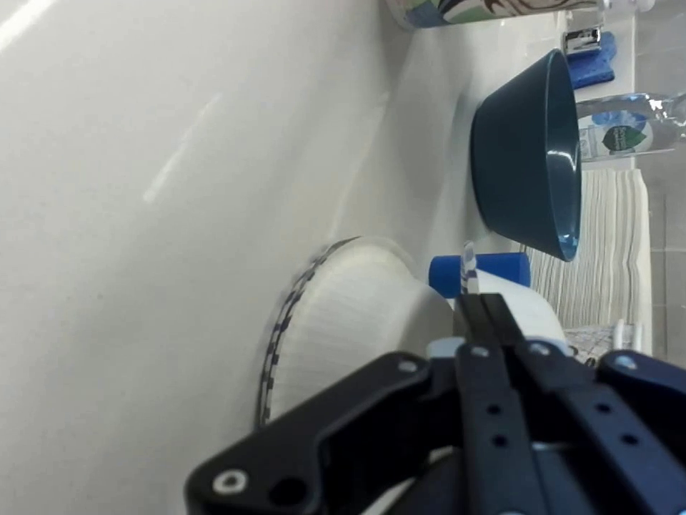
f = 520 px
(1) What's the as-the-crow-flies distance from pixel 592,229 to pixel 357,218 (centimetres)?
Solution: Approximately 38.7 cm.
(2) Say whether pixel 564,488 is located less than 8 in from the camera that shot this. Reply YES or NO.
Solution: YES.
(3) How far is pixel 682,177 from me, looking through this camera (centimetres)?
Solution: Approximately 67.8 cm.
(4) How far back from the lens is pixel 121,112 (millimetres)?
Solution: Approximately 160 mm.
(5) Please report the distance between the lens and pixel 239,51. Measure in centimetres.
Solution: Approximately 20.2 cm.
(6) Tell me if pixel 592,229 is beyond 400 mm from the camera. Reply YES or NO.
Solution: YES.
